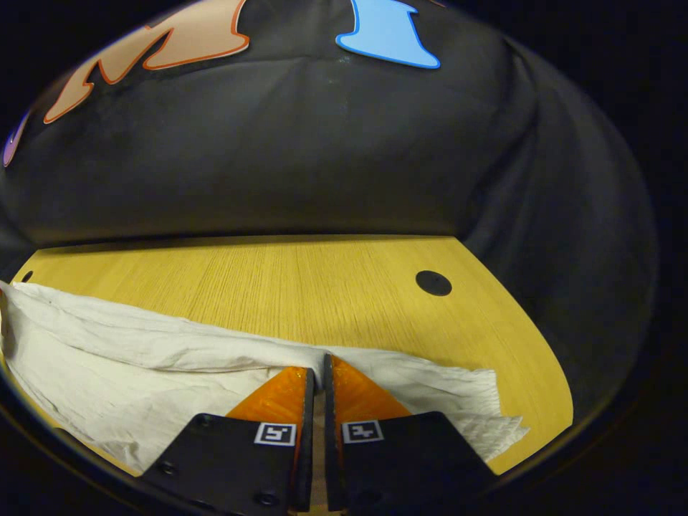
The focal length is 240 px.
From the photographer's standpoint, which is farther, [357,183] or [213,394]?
[357,183]

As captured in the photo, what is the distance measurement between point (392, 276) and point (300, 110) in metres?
0.234

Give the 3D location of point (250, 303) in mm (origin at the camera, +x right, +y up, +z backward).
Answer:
(-89, -50, -202)

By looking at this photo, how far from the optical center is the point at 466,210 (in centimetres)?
33.6

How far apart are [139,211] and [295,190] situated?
0.198 metres

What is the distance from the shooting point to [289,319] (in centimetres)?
19.6

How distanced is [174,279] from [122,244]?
0.179 metres

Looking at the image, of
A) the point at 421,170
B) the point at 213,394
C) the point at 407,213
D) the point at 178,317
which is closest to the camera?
the point at 213,394

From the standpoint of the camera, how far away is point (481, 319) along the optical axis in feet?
0.776

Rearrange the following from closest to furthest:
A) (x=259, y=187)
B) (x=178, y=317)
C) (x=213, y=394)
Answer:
(x=213, y=394), (x=178, y=317), (x=259, y=187)

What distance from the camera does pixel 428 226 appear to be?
1.115 feet

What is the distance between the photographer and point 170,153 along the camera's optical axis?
0.158 meters

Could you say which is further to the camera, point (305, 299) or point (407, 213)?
point (407, 213)

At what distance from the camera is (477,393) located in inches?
5.58

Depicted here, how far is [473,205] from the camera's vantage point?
0.332 meters

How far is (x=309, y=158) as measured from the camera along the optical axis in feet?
0.693

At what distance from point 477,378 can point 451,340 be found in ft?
0.191

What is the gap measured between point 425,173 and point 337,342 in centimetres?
24.8

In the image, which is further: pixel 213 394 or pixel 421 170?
pixel 421 170

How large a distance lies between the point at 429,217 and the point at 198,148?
1.045 feet

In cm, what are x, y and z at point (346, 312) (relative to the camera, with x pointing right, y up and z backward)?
(0.3, -6.0, -21.7)

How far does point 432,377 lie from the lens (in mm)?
160

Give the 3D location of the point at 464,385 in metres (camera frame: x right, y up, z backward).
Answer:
(0.111, -0.125, -0.150)
